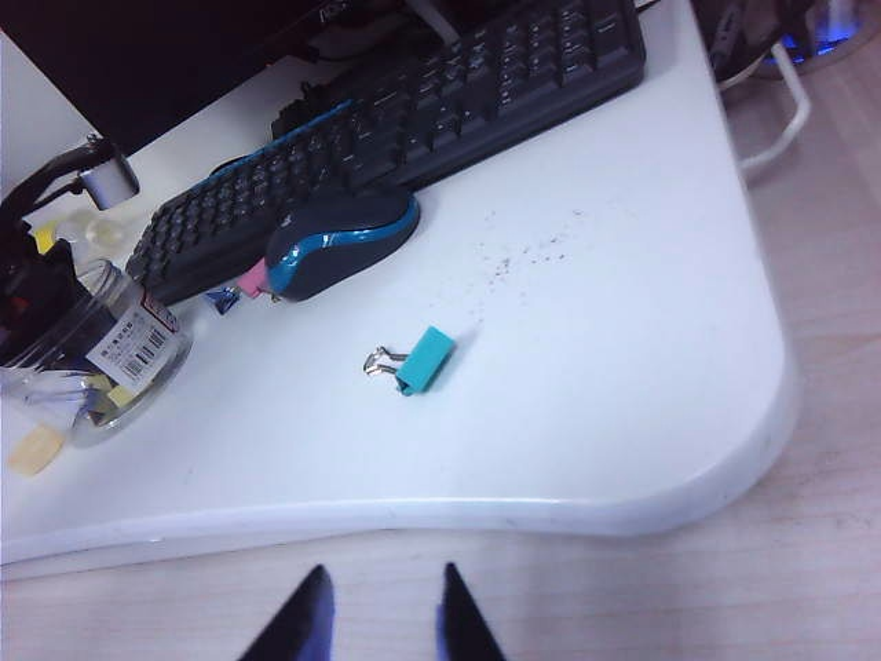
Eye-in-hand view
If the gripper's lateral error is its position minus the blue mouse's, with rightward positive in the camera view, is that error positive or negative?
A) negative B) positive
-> B
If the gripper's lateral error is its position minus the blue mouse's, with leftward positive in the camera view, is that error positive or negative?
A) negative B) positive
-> A
